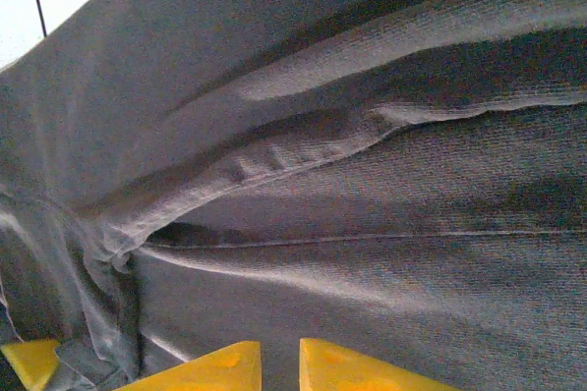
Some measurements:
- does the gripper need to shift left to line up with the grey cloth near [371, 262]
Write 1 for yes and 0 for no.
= 0
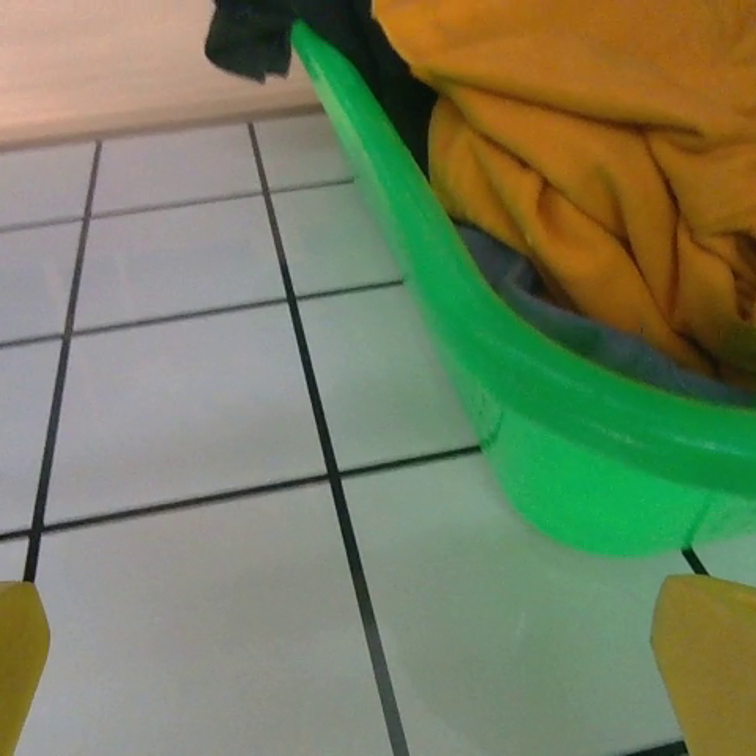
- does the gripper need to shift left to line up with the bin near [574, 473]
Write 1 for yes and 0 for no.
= 0
